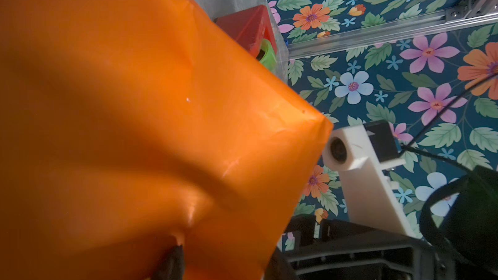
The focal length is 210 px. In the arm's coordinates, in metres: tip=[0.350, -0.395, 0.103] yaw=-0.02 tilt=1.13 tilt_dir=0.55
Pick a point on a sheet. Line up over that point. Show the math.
Sheet: at (101, 113)
Going straight down, the gripper lands at: (223, 259)
Offset right in the image: about -0.048 m
Offset up in the image: about 0.057 m
Image right, in the arm's axes = (cos(yaw), sin(yaw)) = (cos(-0.02), sin(-0.02)) = (1.000, -0.020)
Image up, in the arm's axes = (-sin(yaw), cos(yaw)) = (0.020, 1.000)
Move = offset right * image right + offset up * image up = -0.048 * (1.000, -0.020) + 0.057 * (0.020, 1.000) = (-0.047, 0.058) m
New position = tip + move = (0.350, -0.395) + (-0.047, 0.058) = (0.303, -0.337) m
Distance to move = sqrt((-0.047)^2 + 0.058^2) = 0.075 m
Lined up to begin with (within 0.02 m)? 0.075 >= 0.02, so no
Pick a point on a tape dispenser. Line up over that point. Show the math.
Tape dispenser: at (249, 28)
Going straight down, the gripper lands at: (223, 259)
Offset right in the image: about 0.116 m
Offset up in the image: about 0.165 m
Image right, in the arm's axes = (cos(yaw), sin(yaw)) = (cos(-0.02), sin(-0.02)) = (1.000, -0.020)
Image up, in the arm's axes = (-sin(yaw), cos(yaw)) = (0.020, 1.000)
Move = offset right * image right + offset up * image up = 0.116 * (1.000, -0.020) + 0.165 * (0.020, 1.000) = (0.119, 0.163) m
New position = tip + move = (0.350, -0.395) + (0.119, 0.163) = (0.469, -0.232) m
Distance to move = sqrt(0.119^2 + 0.163^2) = 0.202 m
Lined up to begin with (within 0.02 m)? 0.202 >= 0.02, so no
